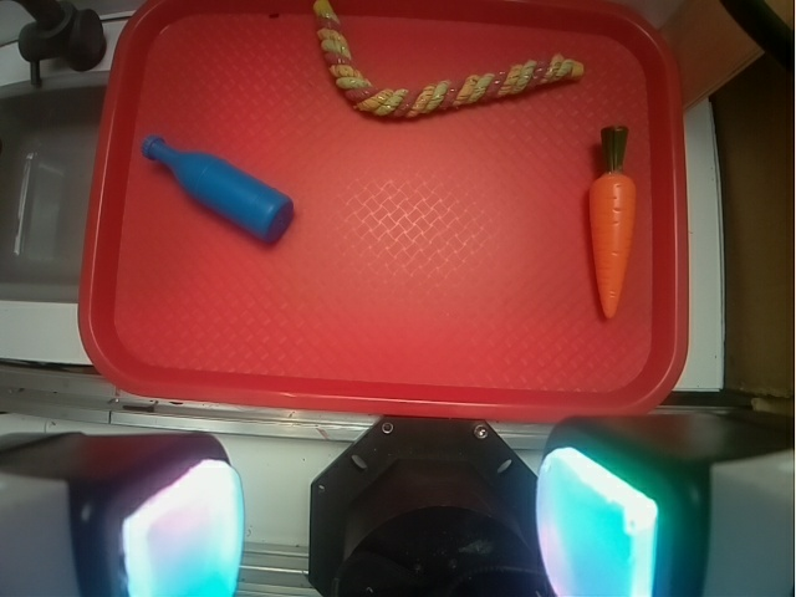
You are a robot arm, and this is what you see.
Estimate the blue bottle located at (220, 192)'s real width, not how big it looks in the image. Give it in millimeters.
33 millimeters

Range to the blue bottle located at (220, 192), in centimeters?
27.4 centimeters

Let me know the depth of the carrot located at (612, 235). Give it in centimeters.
27.4 centimeters

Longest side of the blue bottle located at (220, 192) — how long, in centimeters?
12.3 centimeters

